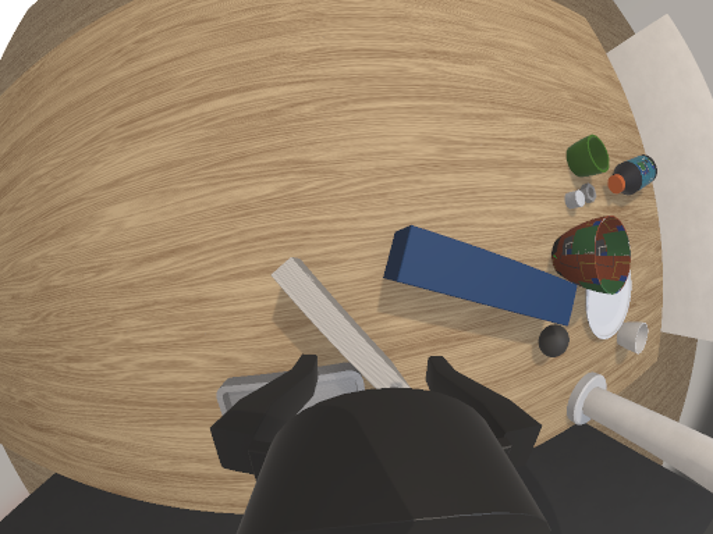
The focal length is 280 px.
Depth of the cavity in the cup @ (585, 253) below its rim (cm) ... 8 cm
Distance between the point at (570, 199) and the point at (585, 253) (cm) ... 11 cm
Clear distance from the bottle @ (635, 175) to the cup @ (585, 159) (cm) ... 4 cm
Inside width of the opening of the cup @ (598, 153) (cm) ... 5 cm
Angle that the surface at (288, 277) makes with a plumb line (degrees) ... 90 degrees
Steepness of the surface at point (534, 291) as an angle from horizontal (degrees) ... 0 degrees
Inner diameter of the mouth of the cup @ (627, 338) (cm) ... 5 cm
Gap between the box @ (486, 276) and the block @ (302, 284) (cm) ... 5 cm
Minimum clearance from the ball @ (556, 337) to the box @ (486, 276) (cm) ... 1 cm
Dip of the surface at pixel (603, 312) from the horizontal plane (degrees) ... 0 degrees
